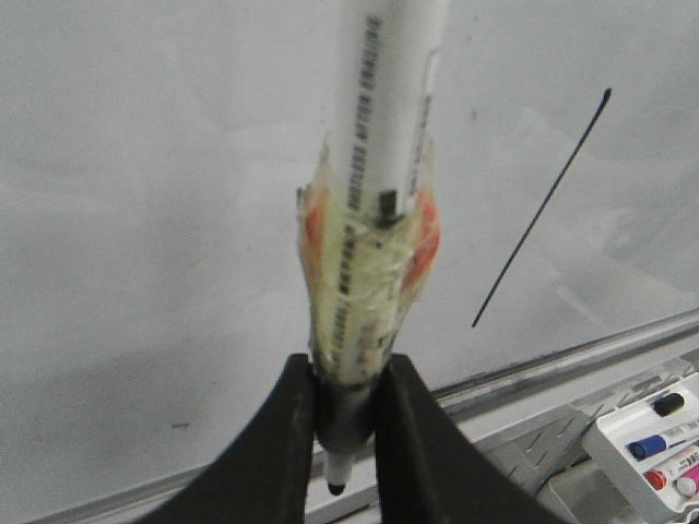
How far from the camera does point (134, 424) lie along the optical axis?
14.9 cm

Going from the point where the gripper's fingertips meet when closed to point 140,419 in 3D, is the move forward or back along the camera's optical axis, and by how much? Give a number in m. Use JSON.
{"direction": "forward", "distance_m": 0.032}

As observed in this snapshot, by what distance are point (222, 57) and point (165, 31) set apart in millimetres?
11

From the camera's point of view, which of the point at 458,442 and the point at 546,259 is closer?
the point at 458,442

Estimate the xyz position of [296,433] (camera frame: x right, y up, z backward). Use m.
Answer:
(-0.008, -0.029, -0.081)

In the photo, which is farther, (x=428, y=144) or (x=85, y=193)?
(x=428, y=144)

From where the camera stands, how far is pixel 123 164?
0.355 feet

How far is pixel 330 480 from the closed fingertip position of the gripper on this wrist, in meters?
0.022

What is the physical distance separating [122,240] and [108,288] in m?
0.013

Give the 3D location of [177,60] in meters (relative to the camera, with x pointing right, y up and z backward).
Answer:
(-0.033, 0.034, -0.102)

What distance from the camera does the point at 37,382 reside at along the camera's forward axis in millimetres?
126

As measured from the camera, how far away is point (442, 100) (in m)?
0.139

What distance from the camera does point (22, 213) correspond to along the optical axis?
0.339ft

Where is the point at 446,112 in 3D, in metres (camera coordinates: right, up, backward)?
(0.025, 0.034, -0.143)

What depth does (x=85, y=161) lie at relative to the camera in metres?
0.104

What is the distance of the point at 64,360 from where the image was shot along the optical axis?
0.413ft

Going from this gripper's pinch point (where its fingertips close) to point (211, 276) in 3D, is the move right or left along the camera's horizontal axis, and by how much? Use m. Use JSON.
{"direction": "left", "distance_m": 0.034}

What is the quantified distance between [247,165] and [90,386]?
0.068 meters

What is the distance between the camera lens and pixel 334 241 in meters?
0.079

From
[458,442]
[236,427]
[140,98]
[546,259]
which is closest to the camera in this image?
[458,442]

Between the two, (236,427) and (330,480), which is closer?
(330,480)

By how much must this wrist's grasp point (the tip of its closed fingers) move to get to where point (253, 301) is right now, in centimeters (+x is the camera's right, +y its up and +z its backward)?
(-2.6, 1.6, -3.1)

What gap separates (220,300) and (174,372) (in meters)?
0.025

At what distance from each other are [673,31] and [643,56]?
0.012 m

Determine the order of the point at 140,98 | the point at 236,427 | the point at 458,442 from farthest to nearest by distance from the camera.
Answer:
the point at 236,427 → the point at 140,98 → the point at 458,442

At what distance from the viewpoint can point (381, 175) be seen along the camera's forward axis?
2.79 inches

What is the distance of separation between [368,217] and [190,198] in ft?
0.194
